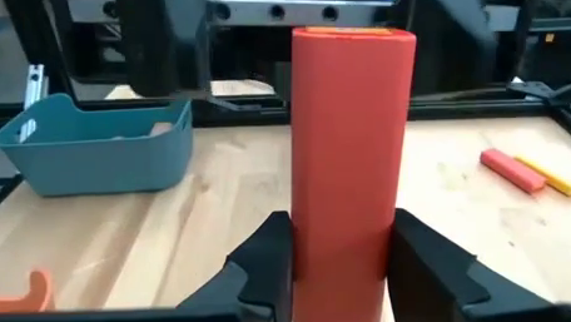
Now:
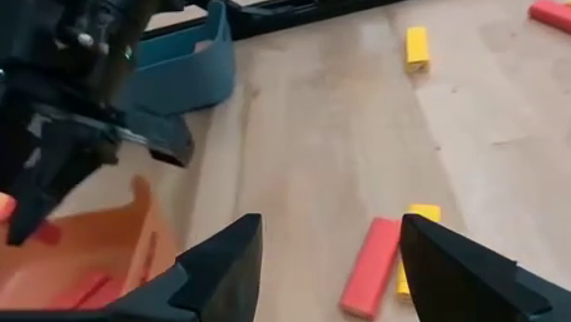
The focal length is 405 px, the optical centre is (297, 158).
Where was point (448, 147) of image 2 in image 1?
hidden
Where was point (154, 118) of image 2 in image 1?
moved
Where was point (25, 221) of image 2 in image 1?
moved
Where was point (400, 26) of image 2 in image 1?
hidden
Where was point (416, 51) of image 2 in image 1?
hidden
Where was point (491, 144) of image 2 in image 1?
hidden
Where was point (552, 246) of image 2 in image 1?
out of view
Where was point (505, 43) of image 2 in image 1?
[457, 183]
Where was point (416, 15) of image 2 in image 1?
hidden
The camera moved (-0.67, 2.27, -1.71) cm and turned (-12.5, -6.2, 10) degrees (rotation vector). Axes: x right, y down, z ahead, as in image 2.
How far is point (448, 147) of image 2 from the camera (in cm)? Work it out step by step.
Match in image 1: hidden, so can't triangulate
Depth by eye ≈ 36.6 cm
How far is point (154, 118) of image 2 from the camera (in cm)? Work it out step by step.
Match in image 1: it moved, so can't triangulate
Depth by eye ≈ 24.6 cm
